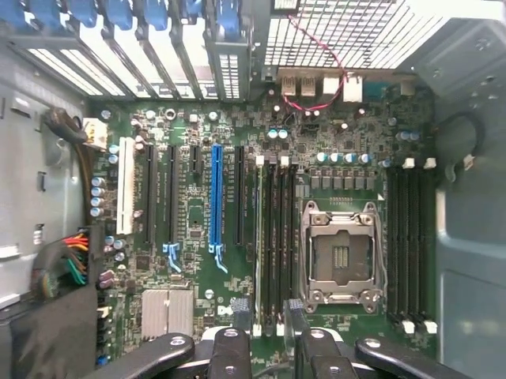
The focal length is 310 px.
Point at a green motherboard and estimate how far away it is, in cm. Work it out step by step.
Pixel: (290, 162)
Edge pixels: (113, 237), (402, 221)
Size in the image = √((402 - 113)² + (237 - 221)²) = 289 px
True size ≈ 26.8 cm
Depth = focal length · true size / size in the image = 310 · 26.8 / 289 = 28.7 cm
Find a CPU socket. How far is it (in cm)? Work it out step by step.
Pixel: (341, 268)
Edge pixels: (342, 212), (342, 303)
Size in the image = 303 - 212 = 91 px
True size ≈ 8.4 cm
Depth = focal length · true size / size in the image = 310 · 8.4 / 91 = 28.6 cm
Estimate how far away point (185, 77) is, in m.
0.241
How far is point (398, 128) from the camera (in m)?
0.298
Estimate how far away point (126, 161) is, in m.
0.276
